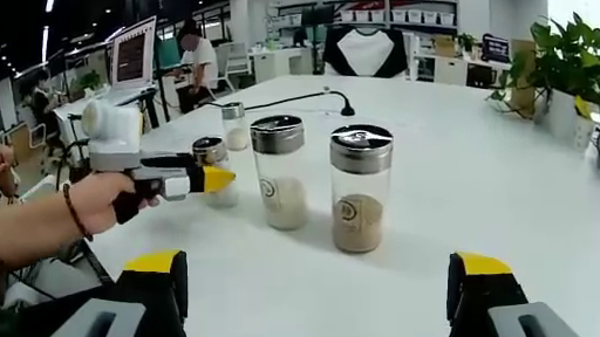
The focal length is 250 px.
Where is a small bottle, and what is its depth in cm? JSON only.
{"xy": [277, 133], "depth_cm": 22.7}
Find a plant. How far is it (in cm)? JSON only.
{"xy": [466, 40], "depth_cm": 246.6}
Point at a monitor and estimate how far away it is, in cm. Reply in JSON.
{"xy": [134, 48], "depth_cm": 66.3}
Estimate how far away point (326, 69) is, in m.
1.336
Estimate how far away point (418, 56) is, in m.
2.640
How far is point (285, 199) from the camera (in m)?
0.255
